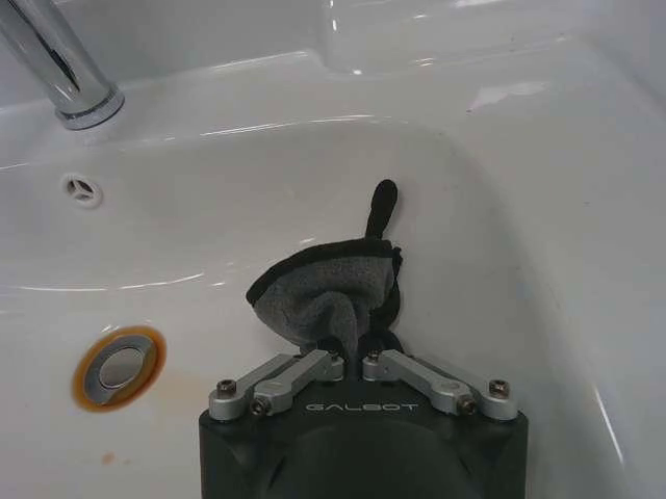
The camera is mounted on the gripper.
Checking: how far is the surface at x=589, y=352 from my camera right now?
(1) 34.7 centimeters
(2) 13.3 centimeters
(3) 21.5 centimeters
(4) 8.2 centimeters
2

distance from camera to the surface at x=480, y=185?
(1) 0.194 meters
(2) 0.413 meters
1

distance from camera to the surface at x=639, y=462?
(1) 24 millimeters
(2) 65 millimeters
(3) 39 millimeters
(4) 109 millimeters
4

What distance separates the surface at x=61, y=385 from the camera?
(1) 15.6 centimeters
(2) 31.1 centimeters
2

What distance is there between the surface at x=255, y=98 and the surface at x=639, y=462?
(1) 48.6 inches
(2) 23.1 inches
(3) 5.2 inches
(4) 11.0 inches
4

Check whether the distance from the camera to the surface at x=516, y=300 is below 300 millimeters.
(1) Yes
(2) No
1

